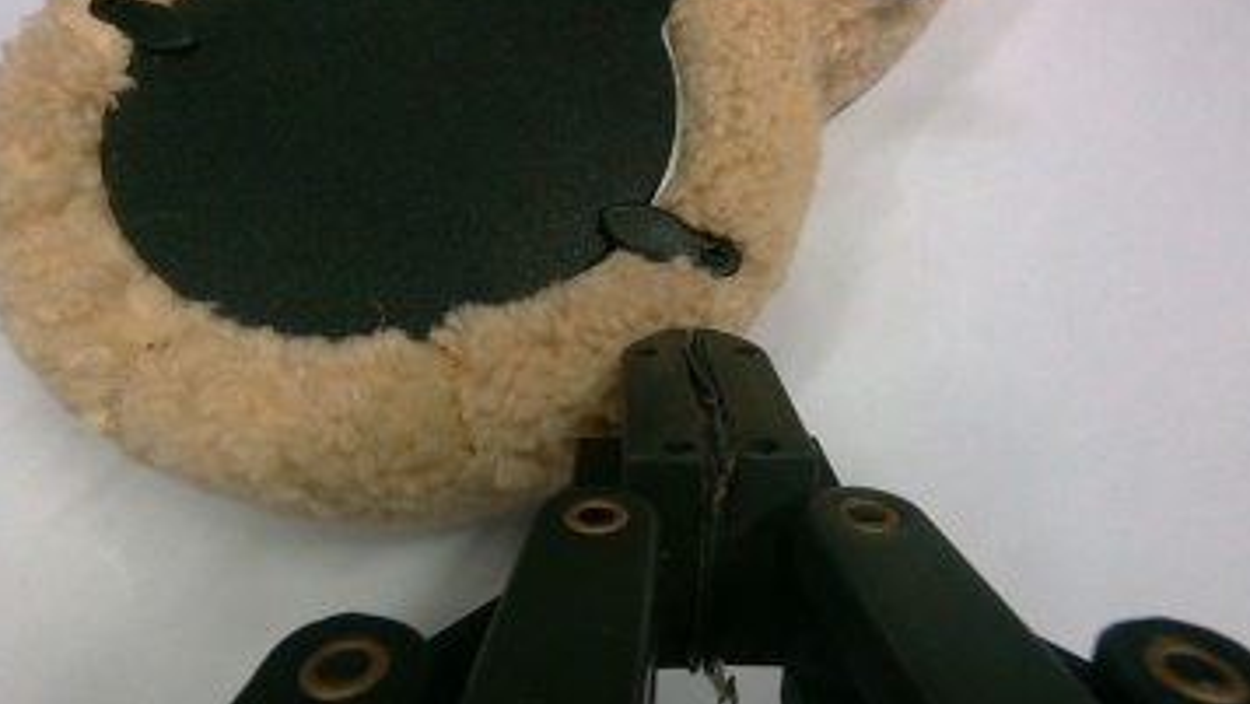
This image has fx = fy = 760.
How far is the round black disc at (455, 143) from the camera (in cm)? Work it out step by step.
Physical span: about 8.7 cm
Opposite edges: (106, 143), (670, 143)
Span in pixels = 670 - 106 = 564 px
Depth = focal length * physical span / span in pixels = 760 * 8.7 / 564 = 11.7 cm
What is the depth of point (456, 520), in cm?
10.5
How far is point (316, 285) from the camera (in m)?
0.10
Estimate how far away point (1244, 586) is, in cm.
11.7
